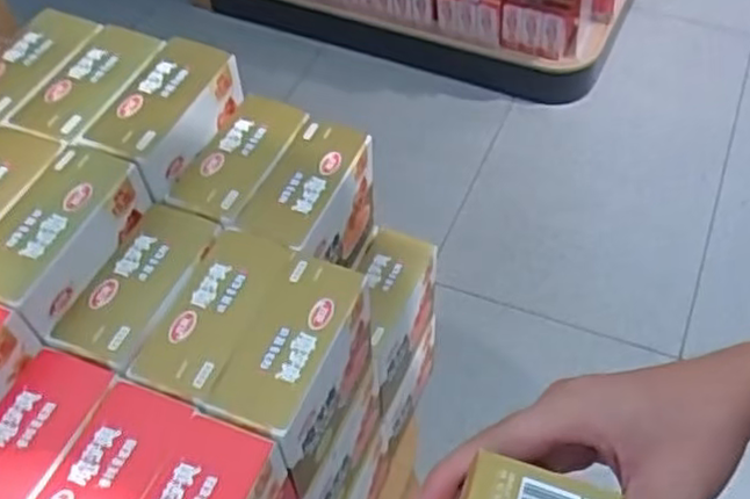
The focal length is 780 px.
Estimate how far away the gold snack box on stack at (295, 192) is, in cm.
69.0
